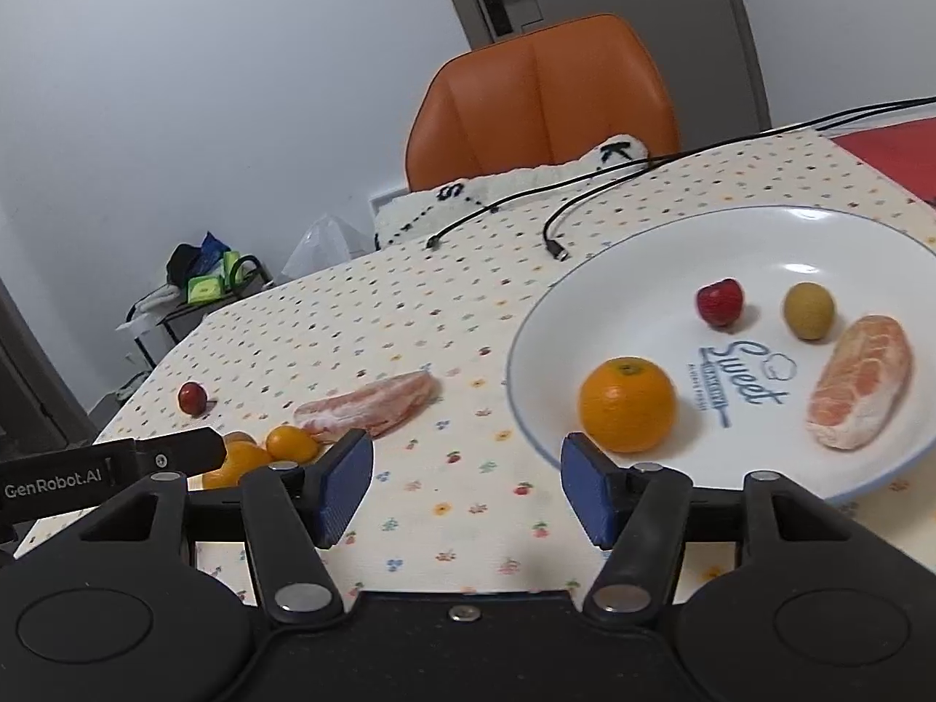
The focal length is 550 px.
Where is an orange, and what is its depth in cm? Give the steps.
Pixel: (628, 397)
Opposite edges: (627, 356), (627, 452)
Size in pixels = 452 - 356 = 96 px
Actual size ≈ 3.6 cm
Depth = focal length · actual size / size in pixels = 550 · 3.6 / 96 = 20.6 cm
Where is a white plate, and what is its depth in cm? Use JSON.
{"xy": [628, 302], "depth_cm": 27.6}
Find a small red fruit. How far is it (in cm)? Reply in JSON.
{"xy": [717, 302], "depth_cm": 23.9}
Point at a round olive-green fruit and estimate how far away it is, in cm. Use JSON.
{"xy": [810, 308], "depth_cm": 20.5}
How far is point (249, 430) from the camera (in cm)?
34.0
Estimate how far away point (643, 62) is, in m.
0.696
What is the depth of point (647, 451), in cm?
20.2
